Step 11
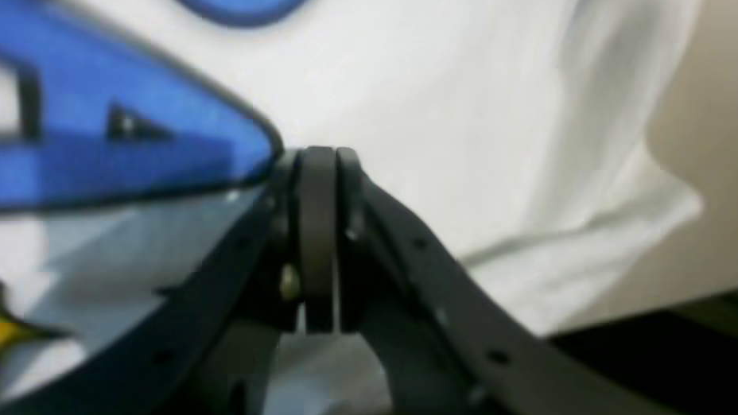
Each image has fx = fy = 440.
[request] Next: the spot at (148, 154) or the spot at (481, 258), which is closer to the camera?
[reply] The spot at (148, 154)
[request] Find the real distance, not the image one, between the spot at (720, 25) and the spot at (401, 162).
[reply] 13.5 cm
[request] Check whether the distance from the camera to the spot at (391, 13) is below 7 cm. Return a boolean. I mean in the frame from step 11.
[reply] False
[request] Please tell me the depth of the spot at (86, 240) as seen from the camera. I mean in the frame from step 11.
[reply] 10.1 cm
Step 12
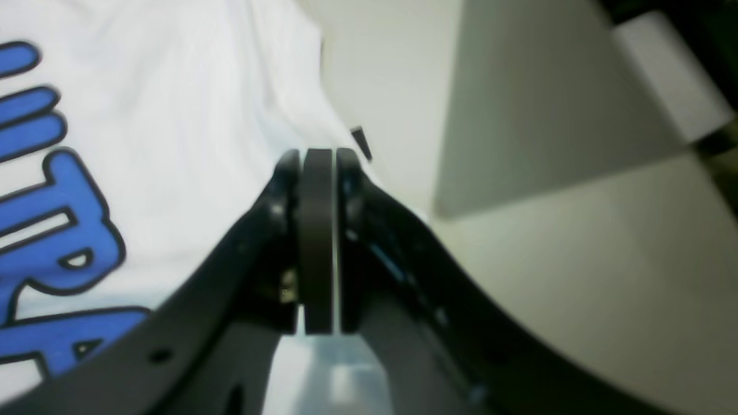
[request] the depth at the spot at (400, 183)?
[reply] 23.9 cm
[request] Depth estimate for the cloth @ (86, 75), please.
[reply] 22.3 cm
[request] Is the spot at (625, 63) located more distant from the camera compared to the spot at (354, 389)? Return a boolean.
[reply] True
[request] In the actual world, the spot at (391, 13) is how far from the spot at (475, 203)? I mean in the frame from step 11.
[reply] 6.5 cm
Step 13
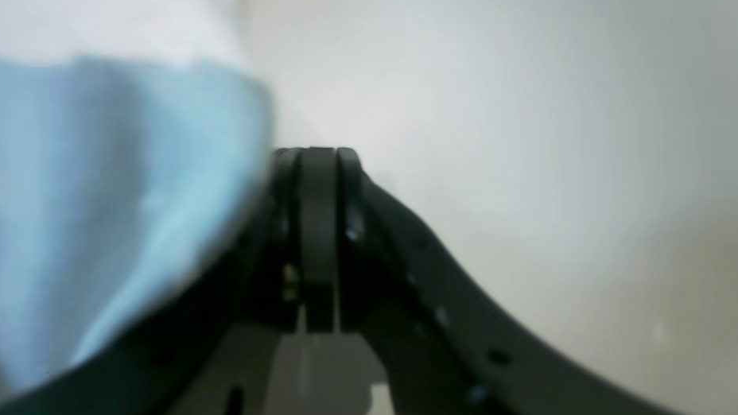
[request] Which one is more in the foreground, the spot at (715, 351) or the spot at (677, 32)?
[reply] The spot at (677, 32)
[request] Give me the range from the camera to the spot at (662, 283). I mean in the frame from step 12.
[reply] 25.3 cm
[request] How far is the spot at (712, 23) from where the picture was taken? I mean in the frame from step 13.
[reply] 12.6 cm
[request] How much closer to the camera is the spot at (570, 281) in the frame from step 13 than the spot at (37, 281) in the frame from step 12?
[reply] 6.4 cm
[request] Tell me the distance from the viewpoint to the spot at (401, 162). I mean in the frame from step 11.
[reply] 12.9 cm
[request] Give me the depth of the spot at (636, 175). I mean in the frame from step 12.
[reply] 26.8 cm
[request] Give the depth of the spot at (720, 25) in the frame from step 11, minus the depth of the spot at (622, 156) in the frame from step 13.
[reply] 3.4 cm
